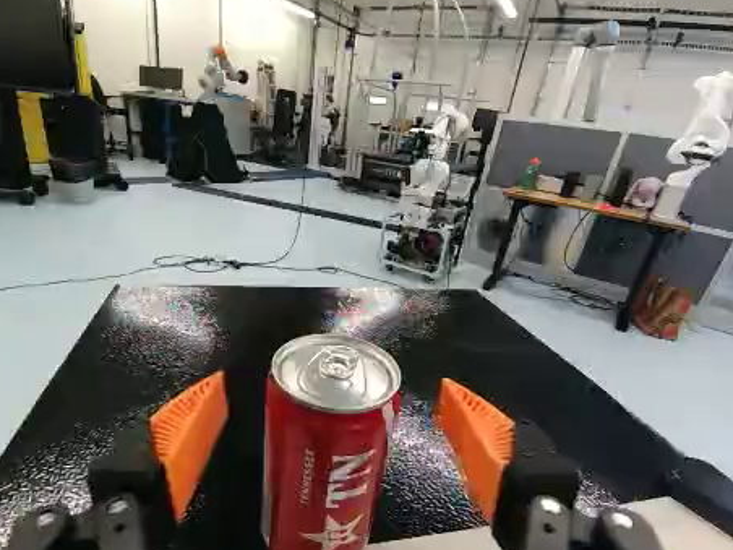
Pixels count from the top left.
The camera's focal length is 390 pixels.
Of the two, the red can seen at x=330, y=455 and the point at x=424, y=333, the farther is the point at x=424, y=333.
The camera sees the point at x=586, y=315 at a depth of two hundred ninety centimetres.
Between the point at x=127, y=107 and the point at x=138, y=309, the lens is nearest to the point at x=138, y=309.
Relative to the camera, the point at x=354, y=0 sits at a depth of seven hundred eighty centimetres.
